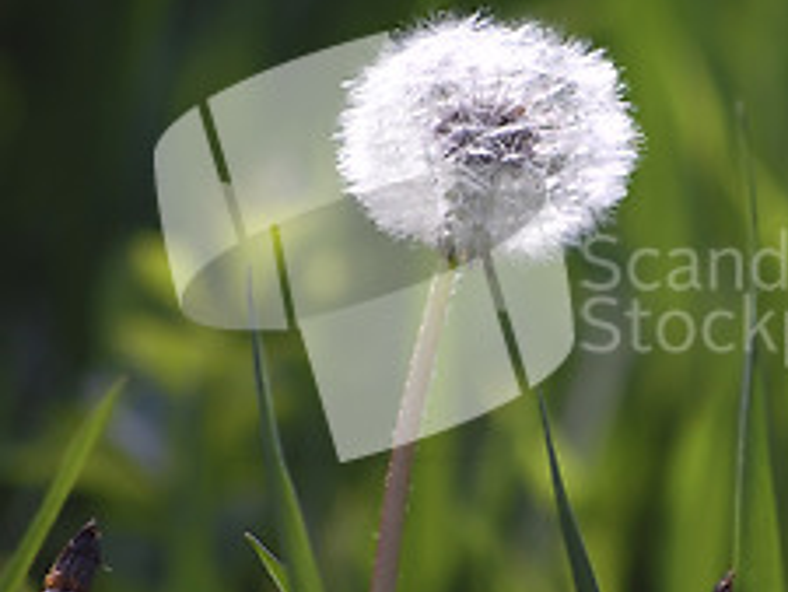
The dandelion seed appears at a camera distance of 17 inches.
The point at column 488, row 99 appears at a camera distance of 17 inches.
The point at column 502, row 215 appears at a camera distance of 17 inches.
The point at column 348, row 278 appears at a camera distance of 22 inches.
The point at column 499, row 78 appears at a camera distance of 17 inches.
